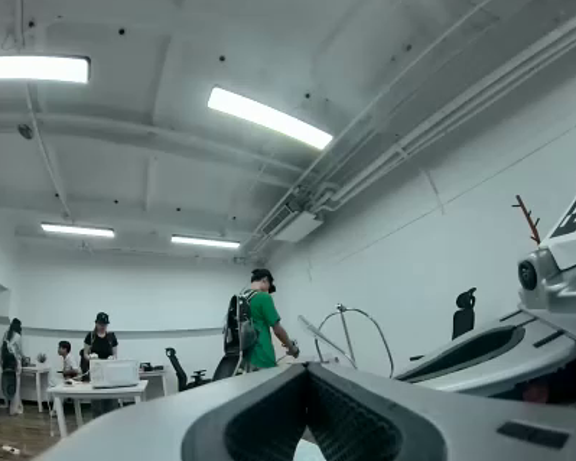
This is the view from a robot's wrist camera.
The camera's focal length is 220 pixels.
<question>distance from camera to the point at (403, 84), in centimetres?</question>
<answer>I'd estimate 210 cm.</answer>
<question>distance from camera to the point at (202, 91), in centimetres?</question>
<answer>I'd estimate 210 cm.</answer>
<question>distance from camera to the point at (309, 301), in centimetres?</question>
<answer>I'd estimate 374 cm.</answer>
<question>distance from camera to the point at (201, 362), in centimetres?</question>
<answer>I'd estimate 361 cm.</answer>
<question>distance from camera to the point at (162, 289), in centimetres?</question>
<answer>I'd estimate 391 cm.</answer>
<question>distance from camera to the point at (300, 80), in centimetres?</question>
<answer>I'd estimate 214 cm.</answer>
